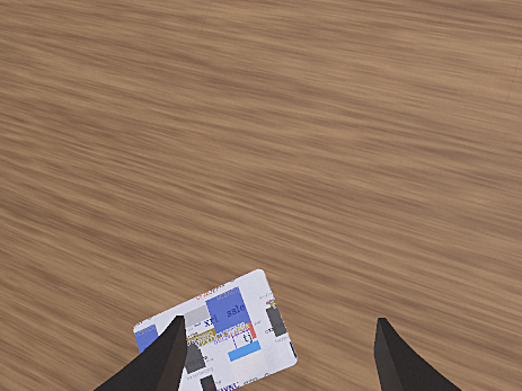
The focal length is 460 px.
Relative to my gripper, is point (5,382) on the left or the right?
It's left for point (5,382).
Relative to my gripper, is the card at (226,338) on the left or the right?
It's left for the card at (226,338).
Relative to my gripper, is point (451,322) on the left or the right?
It's right for point (451,322).
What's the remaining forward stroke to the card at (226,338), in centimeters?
Still 7.4 centimeters.
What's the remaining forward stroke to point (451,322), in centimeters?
Still 5.7 centimeters.
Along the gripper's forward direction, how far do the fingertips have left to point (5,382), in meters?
0.088 meters more.
